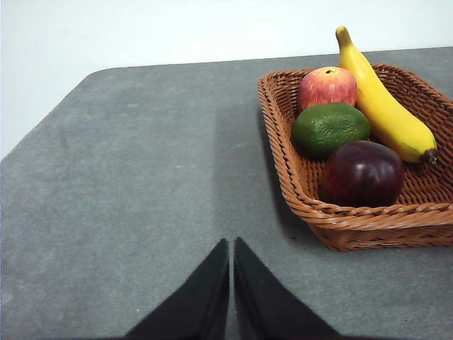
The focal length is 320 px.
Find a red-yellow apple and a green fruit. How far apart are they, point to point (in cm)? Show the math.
Red-yellow apple: at (330, 84), depth ≈ 36.2 cm
Green fruit: at (323, 127), depth ≈ 31.9 cm
Offset across the image ≈ 5.7 cm
Depth offset = 36.2 − 31.9 = 4.3 cm
Straight-line distance = √(offset across the image² + depth offset²) = √(5.7² + 4.3²) = 7.1 cm
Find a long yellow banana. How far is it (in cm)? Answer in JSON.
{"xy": [400, 130], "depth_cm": 32.2}
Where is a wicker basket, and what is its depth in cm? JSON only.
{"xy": [419, 219], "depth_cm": 20.4}
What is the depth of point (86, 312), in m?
0.23
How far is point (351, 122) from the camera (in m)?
0.32
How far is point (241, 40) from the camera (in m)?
0.67
